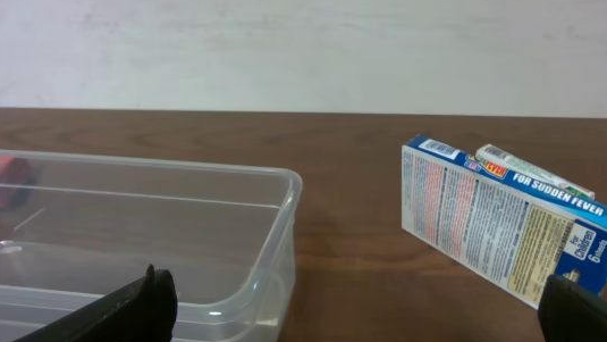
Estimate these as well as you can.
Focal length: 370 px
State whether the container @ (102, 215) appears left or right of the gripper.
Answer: Left
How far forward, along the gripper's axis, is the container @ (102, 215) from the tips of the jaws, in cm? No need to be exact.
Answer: 21 cm
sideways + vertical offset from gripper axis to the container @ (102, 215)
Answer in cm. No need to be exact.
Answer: Left by 23 cm / down by 10 cm
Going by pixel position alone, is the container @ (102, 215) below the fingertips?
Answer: No
